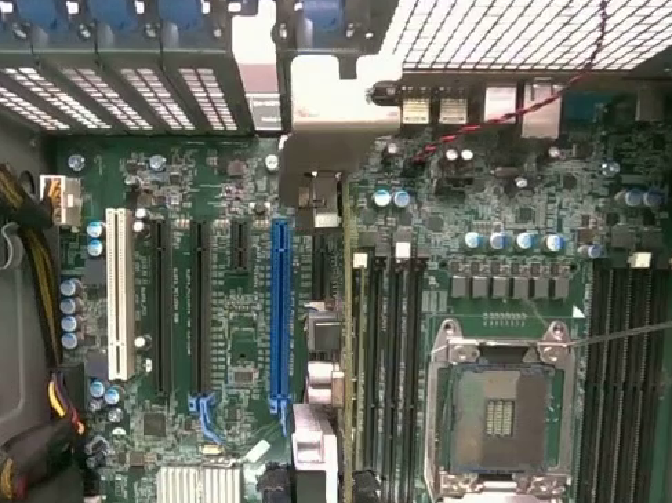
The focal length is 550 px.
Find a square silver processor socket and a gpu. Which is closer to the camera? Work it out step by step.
Square silver processor socket: pixel (497, 421), depth ≈ 28.5 cm
Gpu: pixel (316, 460), depth ≈ 13.6 cm
Depths: 13.6 < 28.5
Closer: gpu
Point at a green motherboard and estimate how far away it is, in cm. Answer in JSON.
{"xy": [508, 193], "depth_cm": 27.4}
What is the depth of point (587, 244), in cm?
27.5
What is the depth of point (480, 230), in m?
0.276
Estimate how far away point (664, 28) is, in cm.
19.0
